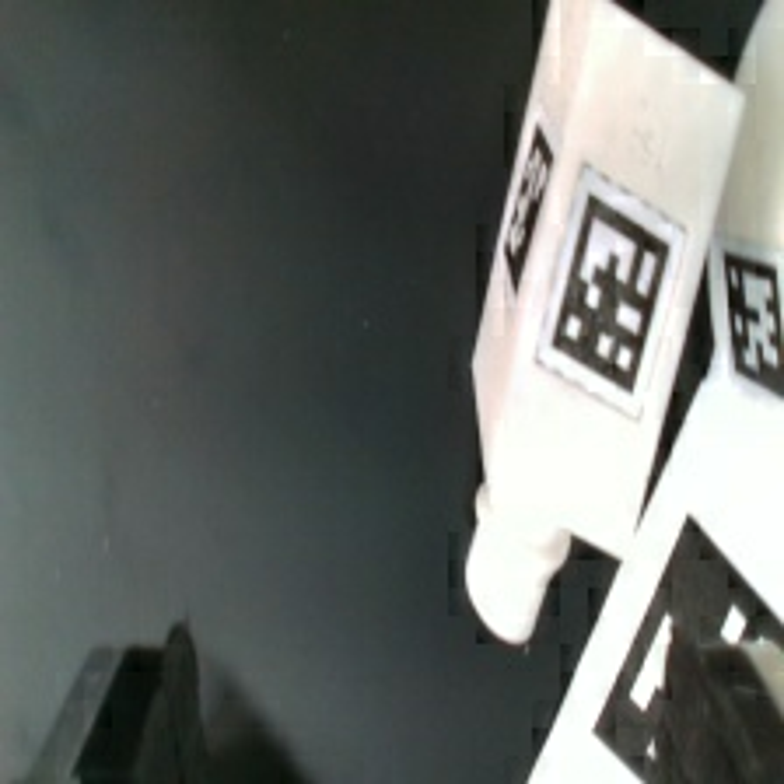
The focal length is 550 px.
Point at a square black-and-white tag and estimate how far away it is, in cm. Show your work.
Location: (617, 260)
Edges: (556, 278), (661, 305)
Span in pixels = sqrt((661 - 556)^2 + (305 - 278)^2) = 108 px
Actual span: about 2.4 cm
Depth = focal length * actual span / span in pixels = 550 * 2.4 / 108 = 12.2 cm
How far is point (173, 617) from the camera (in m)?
0.16
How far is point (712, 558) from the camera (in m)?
0.17
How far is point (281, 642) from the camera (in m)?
0.17
